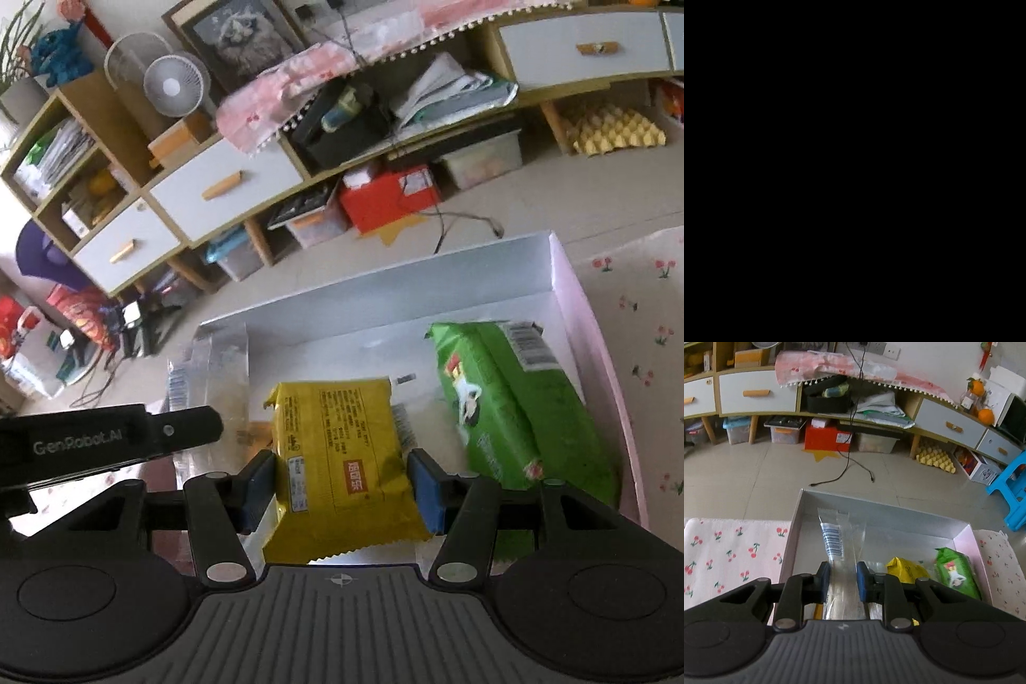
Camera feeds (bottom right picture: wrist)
[request] what depth is the pink box at (975, 545) at
[1] 43.7 cm
[2] 24.2 cm
[reply] 2
[request] I want the depth gap: how far behind the spot at (775, 397) is the spot at (987, 416)?
[1] 2.3 cm
[2] 7.7 cm
[3] 14.1 cm
[4] 4.2 cm
[reply] 3
[request] Please determine how far apart the spot at (717, 496) and the pink box at (975, 545) are.
[1] 15.3 cm
[2] 26.7 cm
[3] 81.1 cm
[4] 46.5 cm
[reply] 3
[request] In this image, which is closer: the spot at (717, 496) or the spot at (943, 486)?
[1] the spot at (717, 496)
[2] the spot at (943, 486)
[reply] 1
[request] How far into the scene is the spot at (850, 371), counting from the camera?
[1] 64.4 cm
[2] 15.4 cm
[3] 31.5 cm
[4] 131.7 cm
[reply] 1
[request] What's the depth of the spot at (887, 490) in this frame?
[1] 84.0 cm
[2] 132.2 cm
[reply] 1
[request] Are the camera and the spot at (758, 564) separated by more than 8 cm?
[1] No
[2] Yes
[reply] 2
